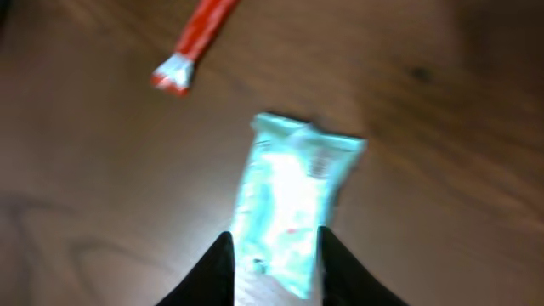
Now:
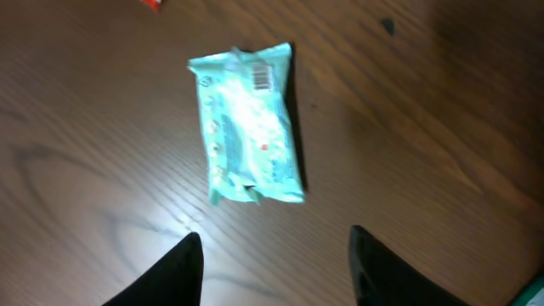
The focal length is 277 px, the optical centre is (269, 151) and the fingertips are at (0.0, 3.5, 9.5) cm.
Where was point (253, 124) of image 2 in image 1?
[291, 207]
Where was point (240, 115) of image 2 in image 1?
[280, 192]
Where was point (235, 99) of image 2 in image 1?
[282, 175]
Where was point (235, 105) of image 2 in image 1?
[279, 181]
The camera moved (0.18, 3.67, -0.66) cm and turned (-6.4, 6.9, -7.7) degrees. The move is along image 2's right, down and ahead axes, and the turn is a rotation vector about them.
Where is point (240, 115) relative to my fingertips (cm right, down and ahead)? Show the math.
Match in image 1: (280, 192)
Lens distortion: small
With the camera's turn undone = (280, 192) rotated by (6.4, -6.9, 7.7) degrees = (243, 160)
Disparity in y = 160 - 115 = 45 px
Pixels from centre = 160 - 151 = 9 px
Depth = (focal length * move down - pixels from centre * move ahead) / disparity = (277 * 3.67 - 9 * (-0.66)) / 45 = (1016.59 - (-5.94)) / 45 = 1022.53 / 45 = 22.7 cm
Right of the camera = (x - centre x) * depth / focal length = (240 - 269) * 22.7 / 277 = -2.4 cm
Down from the camera = (y - centre y) * depth / focal length = (115 - 151) * 22.7 / 277 = -3.0 cm
Offset = (right, down, depth) - fingertips = (-2.4, -3.0, 22.7) - (0.0, 3.5, 9.5) = (-2.4, -6.5, 13.2) cm
Is that point where the fingertips would close? no
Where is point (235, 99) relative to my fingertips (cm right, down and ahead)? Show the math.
Match in image 1: (282, 175)
Lens distortion: small
With the camera's turn undone = (282, 175) rotated by (6.4, -6.9, 7.7) degrees = (247, 143)
Disparity in y = 143 - 99 = 44 px
Pixels from centre = 143 - 151 = -8 px
Depth = (focal length * move down - pixels from centre * move ahead) / disparity = (277 * 3.67 - (-8) * (-0.66)) / 44 = (1016.59 - 5.28) / 44 = 1011.31 / 44 = 23.0 cm
Right of the camera = (x - centre x) * depth / focal length = (235 - 269) * 23.0 / 277 = -2.8 cm
Down from the camera = (y - centre y) * depth / focal length = (99 - 151) * 23.0 / 277 = -4.3 cm
Offset = (right, down, depth) - fingertips = (-2.8, -4.3, 23.0) - (0.0, 3.5, 9.5) = (-2.8, -7.8, 13.5) cm
Is that point where the fingertips would close? no
